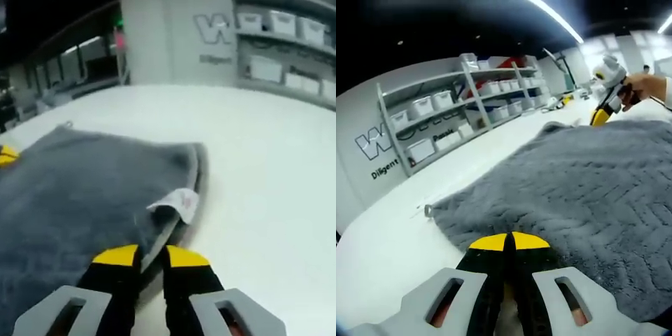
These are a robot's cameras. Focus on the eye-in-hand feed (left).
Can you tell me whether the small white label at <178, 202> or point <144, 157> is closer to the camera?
small white label at <178, 202>

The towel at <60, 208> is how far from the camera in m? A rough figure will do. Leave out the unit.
0.15

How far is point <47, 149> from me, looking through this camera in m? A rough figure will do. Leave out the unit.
0.27

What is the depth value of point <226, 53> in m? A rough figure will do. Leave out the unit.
1.98

